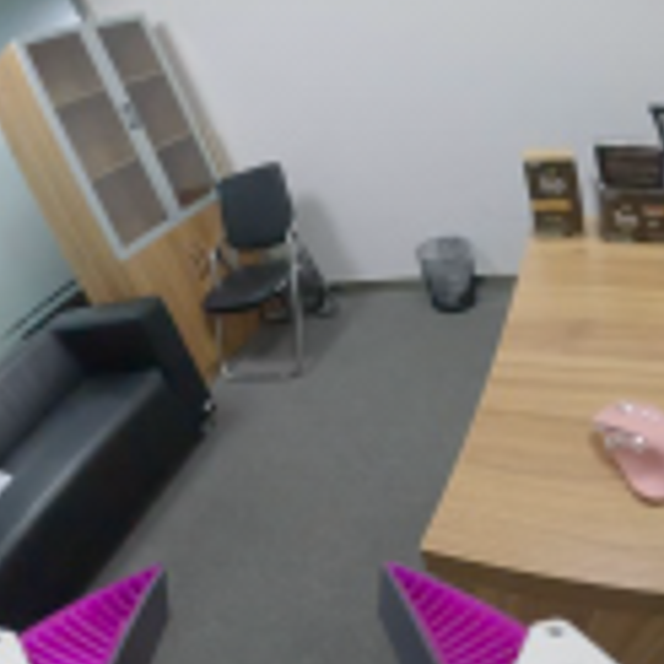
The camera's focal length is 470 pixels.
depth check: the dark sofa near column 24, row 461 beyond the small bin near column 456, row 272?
Nope
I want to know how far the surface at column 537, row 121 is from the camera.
Depth: 1.65 meters.
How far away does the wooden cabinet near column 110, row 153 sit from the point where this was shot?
1.77 meters from the camera.
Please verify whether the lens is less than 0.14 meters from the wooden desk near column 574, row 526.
Nope
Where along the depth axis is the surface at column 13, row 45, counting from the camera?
Roughly 1.35 meters.
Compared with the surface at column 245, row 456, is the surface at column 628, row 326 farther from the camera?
Nope
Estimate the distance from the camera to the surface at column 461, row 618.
Around 0.11 meters.
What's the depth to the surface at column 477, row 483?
That's 0.39 meters.
